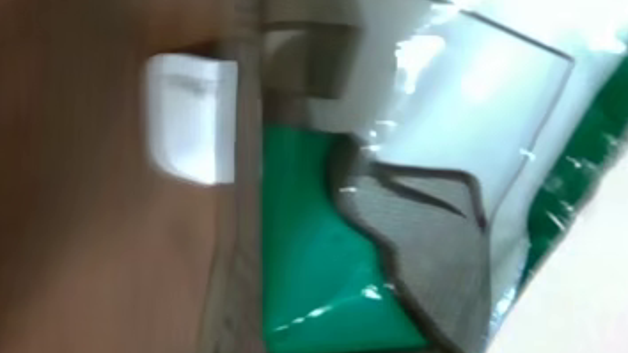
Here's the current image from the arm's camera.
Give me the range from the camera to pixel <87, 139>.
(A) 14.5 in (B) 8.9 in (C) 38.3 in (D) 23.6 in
A
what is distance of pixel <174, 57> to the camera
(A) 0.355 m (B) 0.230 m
A
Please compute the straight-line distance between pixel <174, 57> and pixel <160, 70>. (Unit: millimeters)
13 mm.
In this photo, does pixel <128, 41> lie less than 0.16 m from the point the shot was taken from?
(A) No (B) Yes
A
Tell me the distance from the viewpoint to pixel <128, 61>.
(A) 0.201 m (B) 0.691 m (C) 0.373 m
C
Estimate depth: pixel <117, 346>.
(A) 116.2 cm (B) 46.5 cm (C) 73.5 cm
B
